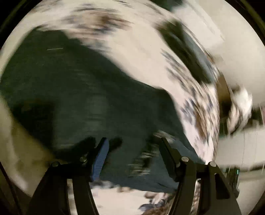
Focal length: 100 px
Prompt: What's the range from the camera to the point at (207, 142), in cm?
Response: Estimated at 35.9 cm.

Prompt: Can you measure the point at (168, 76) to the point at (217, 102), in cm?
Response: It comes to 58.9 cm.

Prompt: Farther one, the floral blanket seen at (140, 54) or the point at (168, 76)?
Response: Farther: the point at (168, 76)

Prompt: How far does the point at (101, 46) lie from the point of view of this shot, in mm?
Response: Somewhere near 164 mm.

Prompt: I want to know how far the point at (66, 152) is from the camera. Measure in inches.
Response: It's about 3.7 in away.

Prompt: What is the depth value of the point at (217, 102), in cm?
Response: Roughly 54.1 cm from the viewpoint.

